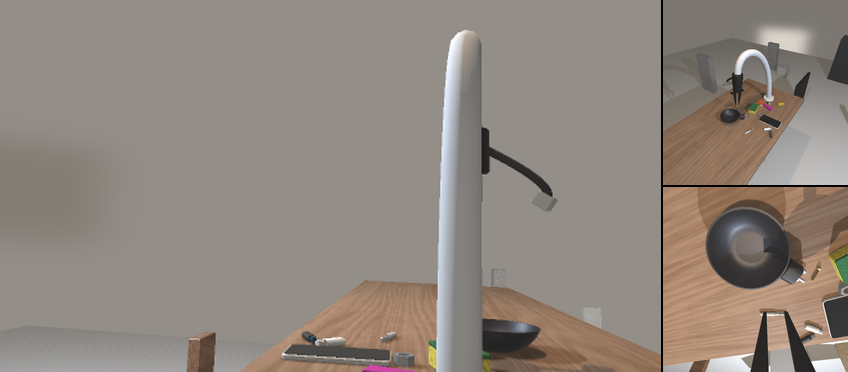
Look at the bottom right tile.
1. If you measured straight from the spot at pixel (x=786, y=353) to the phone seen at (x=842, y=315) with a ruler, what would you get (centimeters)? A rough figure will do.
It comes to 199cm.
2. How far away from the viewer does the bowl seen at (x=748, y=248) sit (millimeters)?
I'd estimate 237mm.
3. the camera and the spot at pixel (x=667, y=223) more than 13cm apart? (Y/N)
Y.
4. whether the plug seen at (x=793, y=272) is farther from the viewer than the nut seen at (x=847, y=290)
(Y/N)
N.
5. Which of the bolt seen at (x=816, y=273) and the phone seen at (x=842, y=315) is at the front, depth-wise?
The bolt is nearer.
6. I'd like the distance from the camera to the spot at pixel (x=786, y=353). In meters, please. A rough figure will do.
The spot at pixel (x=786, y=353) sits about 1.95m away.
